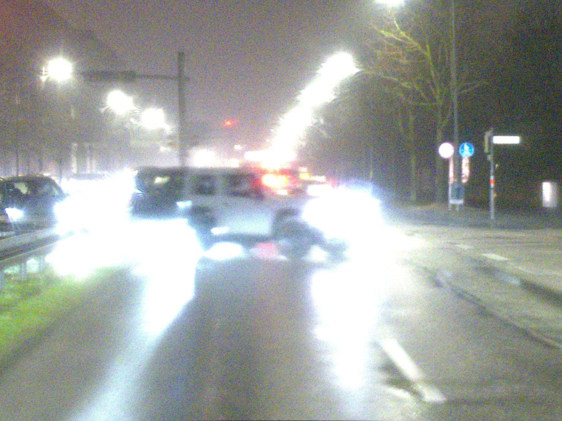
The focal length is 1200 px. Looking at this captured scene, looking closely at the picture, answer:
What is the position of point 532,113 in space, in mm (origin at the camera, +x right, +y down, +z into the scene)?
(9584, -3665, 45839)

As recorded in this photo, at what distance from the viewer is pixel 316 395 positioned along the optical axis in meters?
8.73

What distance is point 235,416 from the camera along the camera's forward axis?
7960 millimetres

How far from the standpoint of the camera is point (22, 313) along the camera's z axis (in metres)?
11.9

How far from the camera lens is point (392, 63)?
5681 cm

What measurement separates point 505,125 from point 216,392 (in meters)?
38.3

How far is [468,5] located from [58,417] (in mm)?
50414

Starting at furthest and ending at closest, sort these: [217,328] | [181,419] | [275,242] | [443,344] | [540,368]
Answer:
[275,242], [217,328], [443,344], [540,368], [181,419]

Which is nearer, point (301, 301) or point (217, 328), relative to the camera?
point (217, 328)

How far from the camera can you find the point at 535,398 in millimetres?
8859

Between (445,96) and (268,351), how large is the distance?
162ft

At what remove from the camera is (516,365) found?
10235 millimetres

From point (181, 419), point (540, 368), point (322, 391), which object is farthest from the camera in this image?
point (540, 368)

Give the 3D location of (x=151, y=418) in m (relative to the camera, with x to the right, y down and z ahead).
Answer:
(-0.86, 1.37, 7.99)

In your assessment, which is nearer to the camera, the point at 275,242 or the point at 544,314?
the point at 544,314

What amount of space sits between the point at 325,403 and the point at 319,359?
202 centimetres

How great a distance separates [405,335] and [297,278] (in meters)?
6.49

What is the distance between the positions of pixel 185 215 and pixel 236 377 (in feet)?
47.9

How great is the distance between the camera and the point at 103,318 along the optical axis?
13493mm

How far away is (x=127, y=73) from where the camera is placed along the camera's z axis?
1786 inches

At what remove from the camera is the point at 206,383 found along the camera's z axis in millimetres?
9236

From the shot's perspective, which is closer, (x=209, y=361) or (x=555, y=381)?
(x=555, y=381)

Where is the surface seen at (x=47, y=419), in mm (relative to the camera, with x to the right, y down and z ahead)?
(-1536, 1365, 7910)
